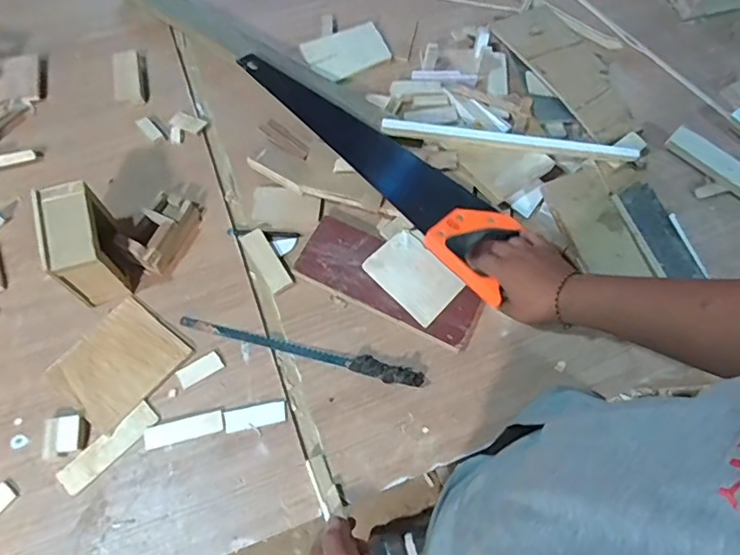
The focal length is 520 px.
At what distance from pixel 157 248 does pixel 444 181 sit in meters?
0.383

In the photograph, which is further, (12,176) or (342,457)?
(12,176)

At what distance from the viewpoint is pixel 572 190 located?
701 mm

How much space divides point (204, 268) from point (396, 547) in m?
0.862

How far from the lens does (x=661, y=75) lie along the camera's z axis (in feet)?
2.778

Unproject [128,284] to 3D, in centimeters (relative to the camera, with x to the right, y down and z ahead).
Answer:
(-31.1, 0.9, 67.1)

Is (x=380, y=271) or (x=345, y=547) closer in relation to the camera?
(x=345, y=547)

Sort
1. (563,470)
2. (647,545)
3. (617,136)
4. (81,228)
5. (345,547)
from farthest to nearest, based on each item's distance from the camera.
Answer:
(617,136) → (81,228) → (345,547) → (563,470) → (647,545)

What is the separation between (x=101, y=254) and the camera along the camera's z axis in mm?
599

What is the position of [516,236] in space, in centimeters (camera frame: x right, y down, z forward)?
(18.3, -5.1, 65.2)

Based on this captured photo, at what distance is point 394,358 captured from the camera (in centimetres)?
65.6

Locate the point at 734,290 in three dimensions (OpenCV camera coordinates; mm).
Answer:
(306, 11, 438)

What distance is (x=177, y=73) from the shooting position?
0.842 metres

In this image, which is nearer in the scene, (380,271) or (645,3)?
(380,271)

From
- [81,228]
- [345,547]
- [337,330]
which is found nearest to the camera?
[345,547]

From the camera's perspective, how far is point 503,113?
0.793 m

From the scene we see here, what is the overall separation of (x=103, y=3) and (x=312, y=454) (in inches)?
32.20

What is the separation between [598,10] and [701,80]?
0.689 feet

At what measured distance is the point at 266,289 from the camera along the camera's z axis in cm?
69.8

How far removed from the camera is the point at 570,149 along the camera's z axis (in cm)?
71.9

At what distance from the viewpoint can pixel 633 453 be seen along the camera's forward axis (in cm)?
28.6

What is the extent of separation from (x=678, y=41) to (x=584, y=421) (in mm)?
804

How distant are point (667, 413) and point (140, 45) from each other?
907 mm
